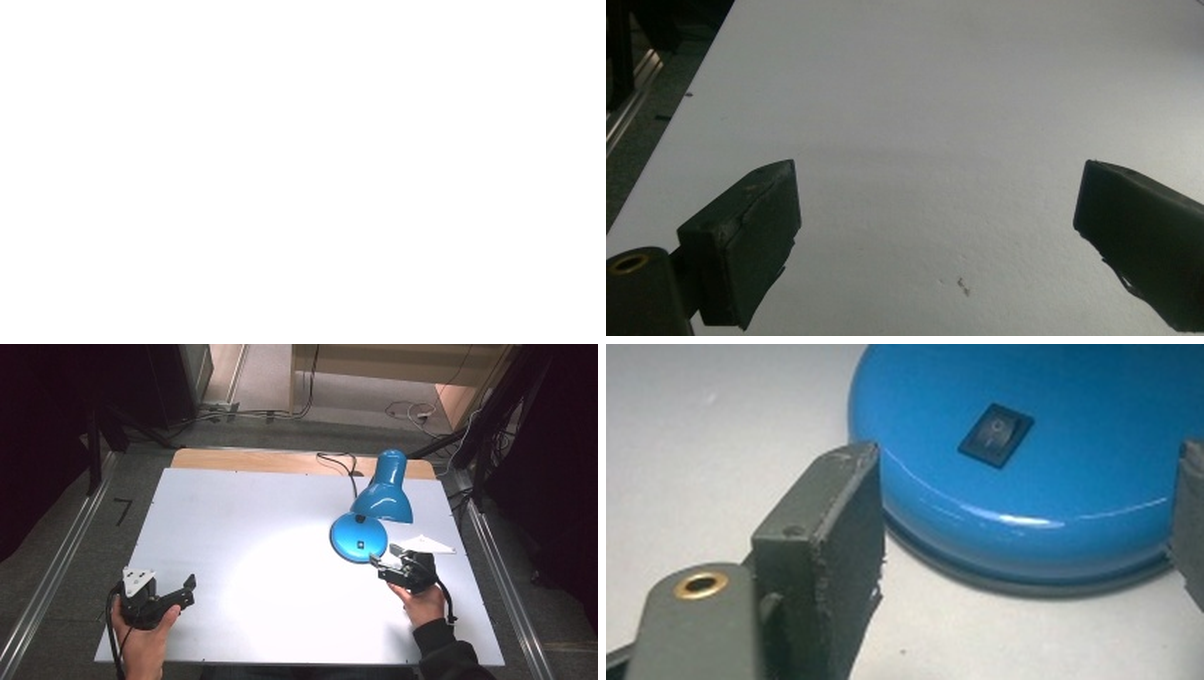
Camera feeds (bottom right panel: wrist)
(1) Does the width of the rocker switch at <995, 432> exceed 3 centimeters?
Solution: no
